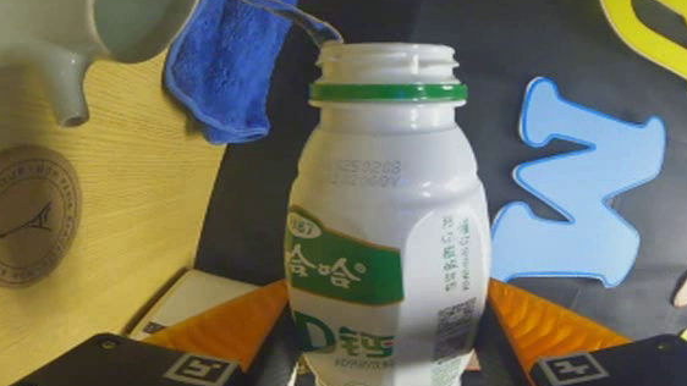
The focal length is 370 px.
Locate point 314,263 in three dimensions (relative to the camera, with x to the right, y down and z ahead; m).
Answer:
(-0.008, 0.022, 0.098)

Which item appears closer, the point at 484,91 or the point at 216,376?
the point at 216,376

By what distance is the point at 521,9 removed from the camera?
1.432 ft

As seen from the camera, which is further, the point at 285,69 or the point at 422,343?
the point at 285,69

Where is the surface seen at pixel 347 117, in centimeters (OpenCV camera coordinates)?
(0.1, -2.1, 9.0)

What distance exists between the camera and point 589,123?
0.450 meters

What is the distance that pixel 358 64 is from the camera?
0.086 m

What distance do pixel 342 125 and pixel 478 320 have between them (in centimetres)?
8.6

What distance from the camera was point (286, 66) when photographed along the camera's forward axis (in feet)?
1.444

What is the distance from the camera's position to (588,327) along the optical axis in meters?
0.090

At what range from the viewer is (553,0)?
0.418m

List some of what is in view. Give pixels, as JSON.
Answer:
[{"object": "coaster", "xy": [17, 216]}, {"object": "water bottle", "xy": [385, 227]}]

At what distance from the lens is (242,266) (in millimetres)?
492

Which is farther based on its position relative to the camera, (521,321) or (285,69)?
(285,69)

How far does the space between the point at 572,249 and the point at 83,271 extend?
621 mm

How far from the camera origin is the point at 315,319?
0.108 meters

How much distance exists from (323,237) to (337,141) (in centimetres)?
2.8

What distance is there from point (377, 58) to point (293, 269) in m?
0.069
